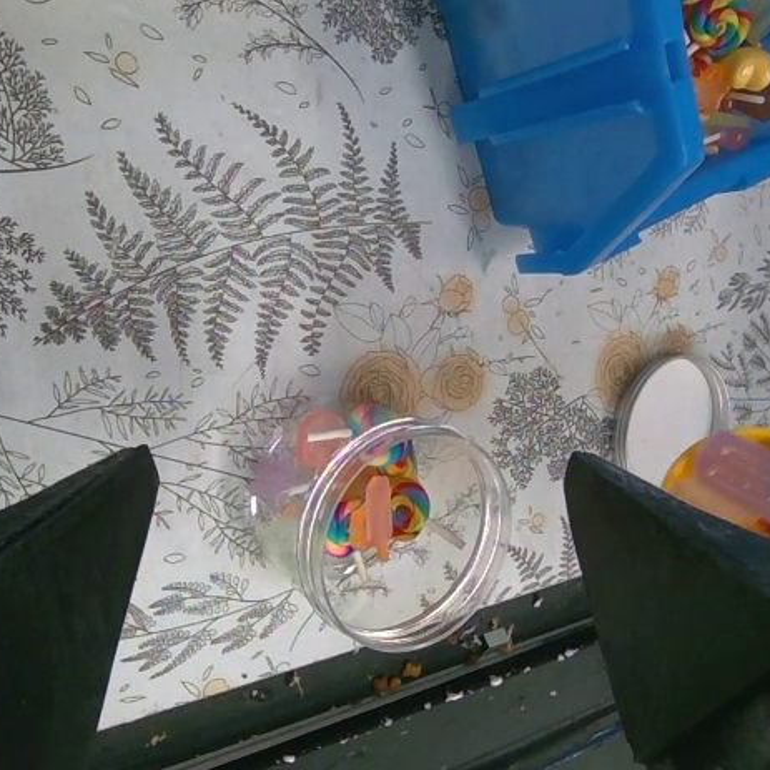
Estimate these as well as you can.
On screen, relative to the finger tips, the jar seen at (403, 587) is lower.
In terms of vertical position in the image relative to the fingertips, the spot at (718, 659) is further down.
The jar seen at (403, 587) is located 19.5 cm from the end effector's fingertips.
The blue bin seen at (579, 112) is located 15.9 cm from the end effector's fingertips.
